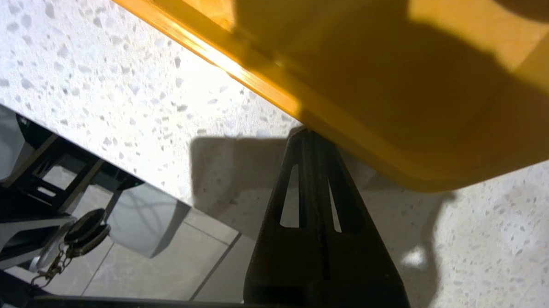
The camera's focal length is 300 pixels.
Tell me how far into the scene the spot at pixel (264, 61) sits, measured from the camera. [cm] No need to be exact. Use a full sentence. From the viewpoint of this photo, the spot at pixel (264, 61) is 12 centimetres away.
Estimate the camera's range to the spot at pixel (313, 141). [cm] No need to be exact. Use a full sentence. The distance between the lens and the spot at pixel (313, 141) is 12 centimetres.
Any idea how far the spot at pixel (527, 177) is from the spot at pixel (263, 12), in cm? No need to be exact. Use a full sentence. The Euclidean distance from the spot at pixel (527, 177) to the spot at pixel (263, 12) measures 14 centimetres.
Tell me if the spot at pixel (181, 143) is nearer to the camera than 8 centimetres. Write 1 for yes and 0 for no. 0
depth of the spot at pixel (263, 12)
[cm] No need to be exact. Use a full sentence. Looking through the camera, the spot at pixel (263, 12) is about 11 centimetres away.
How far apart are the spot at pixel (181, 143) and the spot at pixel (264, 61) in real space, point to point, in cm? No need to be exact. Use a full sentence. Going straight from the spot at pixel (181, 143) to the spot at pixel (264, 61) covers 5 centimetres.
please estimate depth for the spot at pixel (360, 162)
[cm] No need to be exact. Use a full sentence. The spot at pixel (360, 162) is at a depth of 13 centimetres.
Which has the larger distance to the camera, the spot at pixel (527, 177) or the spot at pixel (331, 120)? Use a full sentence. Depth comparison of the spot at pixel (527, 177) and the spot at pixel (331, 120): the farther is the spot at pixel (527, 177).
